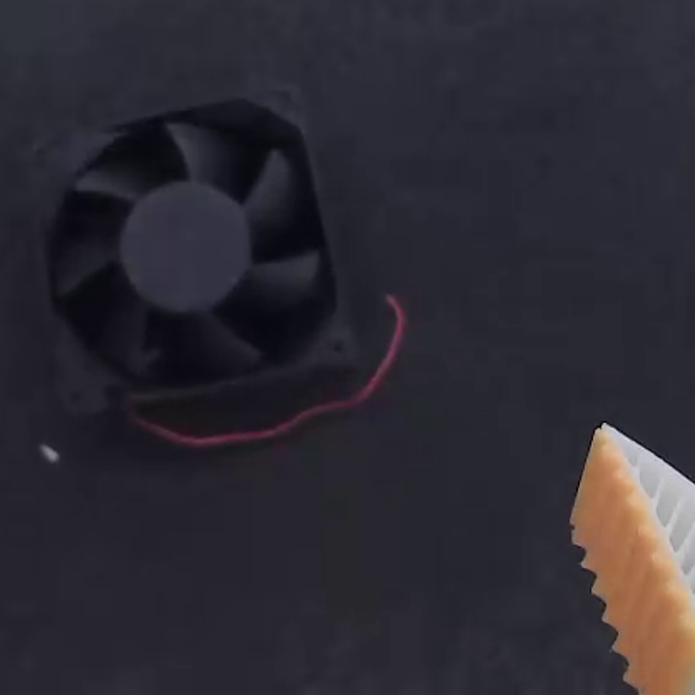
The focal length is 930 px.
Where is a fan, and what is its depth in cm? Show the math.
Location: (192, 278)
Edges: (50, 279), (319, 221)
Apparent size = sqrt((319 - 50)^2 + (279 - 221)^2) = 275 px
Actual size ≈ 9.2 cm
Depth = focal length * actual size / apparent size = 930 * 9.2 / 275 = 31.1 cm
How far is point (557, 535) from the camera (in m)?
0.293
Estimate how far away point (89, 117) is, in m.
0.338
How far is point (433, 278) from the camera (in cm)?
31.3
